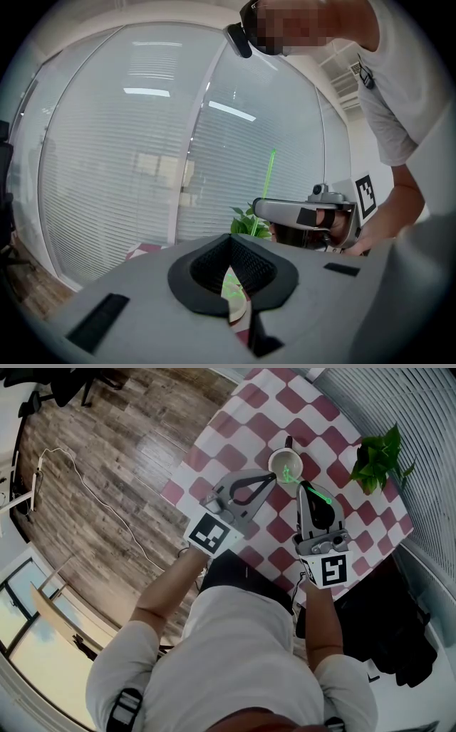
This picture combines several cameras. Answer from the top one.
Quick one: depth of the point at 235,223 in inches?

15.5

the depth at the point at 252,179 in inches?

20.8

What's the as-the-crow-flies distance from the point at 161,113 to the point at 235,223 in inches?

22.4

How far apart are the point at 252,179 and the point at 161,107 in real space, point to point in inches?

21.9

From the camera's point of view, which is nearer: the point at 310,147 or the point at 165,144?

point at 165,144

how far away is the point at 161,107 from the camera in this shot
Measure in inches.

15.2

